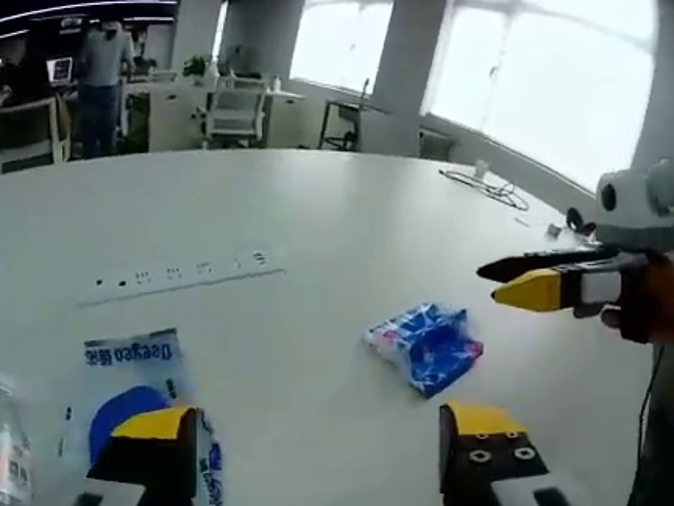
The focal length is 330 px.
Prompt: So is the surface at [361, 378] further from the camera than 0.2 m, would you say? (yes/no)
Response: Yes

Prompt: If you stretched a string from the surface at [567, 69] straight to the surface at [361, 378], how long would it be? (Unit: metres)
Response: Close to 2.442 m.

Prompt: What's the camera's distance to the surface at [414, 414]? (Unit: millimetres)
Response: Estimated at 292 mm.

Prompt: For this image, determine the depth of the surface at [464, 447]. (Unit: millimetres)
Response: Maybe 80 mm.

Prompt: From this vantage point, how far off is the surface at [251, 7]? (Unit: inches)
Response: Maybe 181.1 in.

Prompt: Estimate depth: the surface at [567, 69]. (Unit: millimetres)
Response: Approximately 1575 mm.

